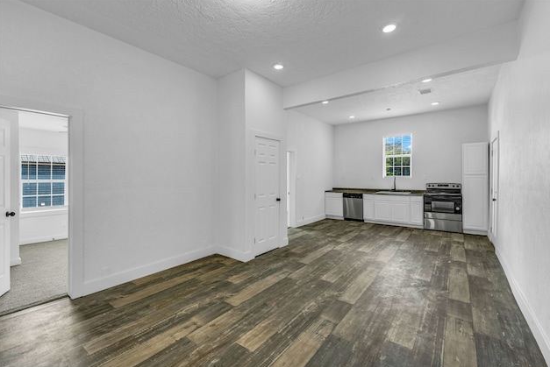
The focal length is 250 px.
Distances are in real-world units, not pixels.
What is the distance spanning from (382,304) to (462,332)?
69 cm

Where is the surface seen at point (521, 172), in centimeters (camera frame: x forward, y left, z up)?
(263, -265, 12)

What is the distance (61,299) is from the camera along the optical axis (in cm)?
276

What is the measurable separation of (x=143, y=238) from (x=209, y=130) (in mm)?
2008

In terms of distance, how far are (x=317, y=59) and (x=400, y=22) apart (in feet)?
3.90

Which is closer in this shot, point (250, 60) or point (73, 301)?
point (73, 301)

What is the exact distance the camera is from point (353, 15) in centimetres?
267

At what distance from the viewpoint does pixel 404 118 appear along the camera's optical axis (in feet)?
23.3

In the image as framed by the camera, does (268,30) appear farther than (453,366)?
Yes

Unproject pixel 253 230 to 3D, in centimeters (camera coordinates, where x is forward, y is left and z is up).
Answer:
(411, 36, -79)

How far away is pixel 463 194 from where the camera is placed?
5650mm

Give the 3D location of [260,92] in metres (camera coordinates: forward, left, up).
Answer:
(4.28, 0.24, 1.58)

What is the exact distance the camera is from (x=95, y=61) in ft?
9.66

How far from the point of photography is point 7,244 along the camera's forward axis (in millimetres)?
2922

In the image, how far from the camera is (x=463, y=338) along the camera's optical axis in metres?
2.05

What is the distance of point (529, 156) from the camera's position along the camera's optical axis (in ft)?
7.71

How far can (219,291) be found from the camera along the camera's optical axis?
116 inches

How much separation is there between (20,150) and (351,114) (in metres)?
7.92

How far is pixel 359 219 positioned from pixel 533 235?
5097 millimetres

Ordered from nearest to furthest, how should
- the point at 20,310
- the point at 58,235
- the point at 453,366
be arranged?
the point at 453,366 < the point at 20,310 < the point at 58,235

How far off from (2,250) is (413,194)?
25.6ft

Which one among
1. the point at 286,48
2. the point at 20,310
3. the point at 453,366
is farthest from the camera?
the point at 286,48
